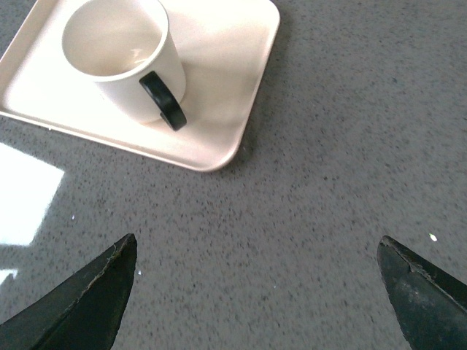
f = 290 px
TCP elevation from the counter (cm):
17
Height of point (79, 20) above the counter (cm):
8
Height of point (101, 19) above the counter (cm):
8
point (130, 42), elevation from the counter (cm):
4
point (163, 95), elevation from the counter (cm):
7
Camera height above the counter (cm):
27
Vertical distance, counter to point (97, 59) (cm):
5
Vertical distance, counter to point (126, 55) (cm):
3
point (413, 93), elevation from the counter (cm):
0
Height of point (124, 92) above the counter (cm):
7
